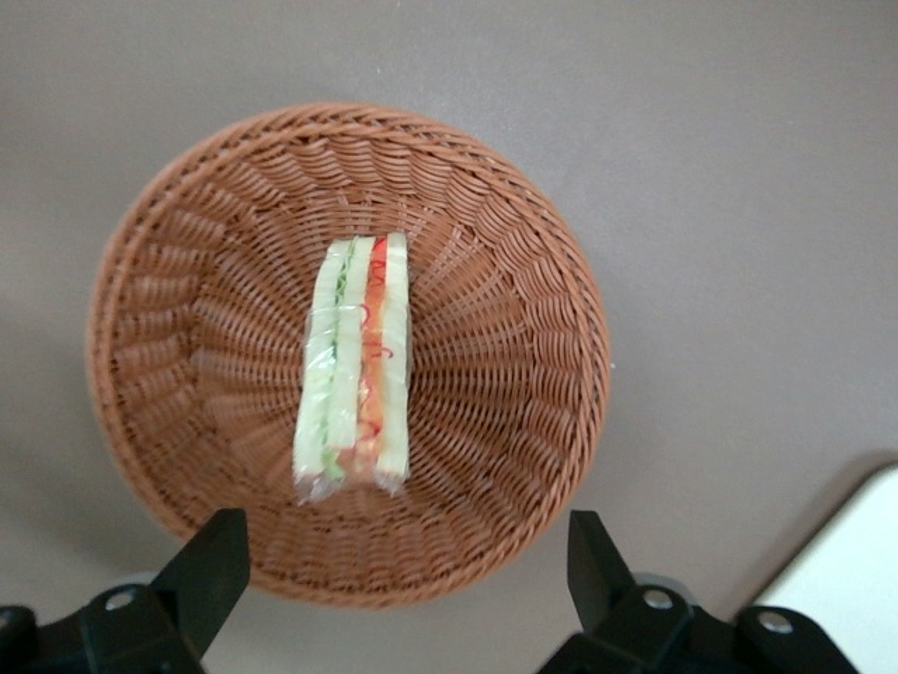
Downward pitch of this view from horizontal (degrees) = 78
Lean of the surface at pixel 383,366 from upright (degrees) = 36
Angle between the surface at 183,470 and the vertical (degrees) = 31
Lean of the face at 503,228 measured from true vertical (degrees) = 31
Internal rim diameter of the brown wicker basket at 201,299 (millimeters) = 273
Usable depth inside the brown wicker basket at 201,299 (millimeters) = 42
